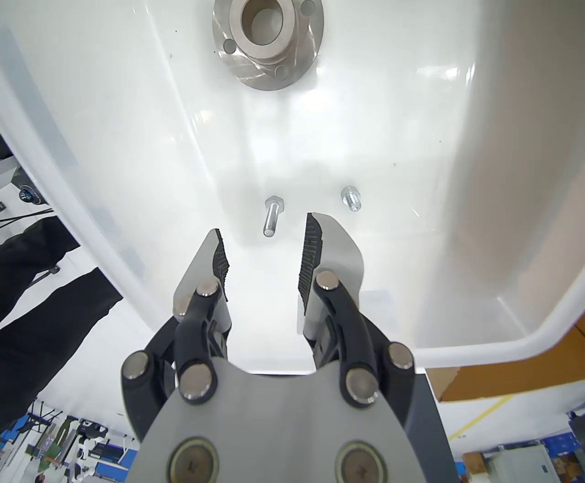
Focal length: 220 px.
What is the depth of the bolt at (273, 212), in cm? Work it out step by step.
Physical size ≈ 3.0 cm
Edge pixels: (272, 236), (275, 196)
Apparent size = √((275 − 272)² + (236 − 196)²) = 40 px
Depth = focal length × physical size ÷ apparent size = 220 × 3.0 ÷ 40 = 16.5 cm
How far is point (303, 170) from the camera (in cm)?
15.4
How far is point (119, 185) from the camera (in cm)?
17.4
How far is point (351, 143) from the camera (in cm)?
14.0
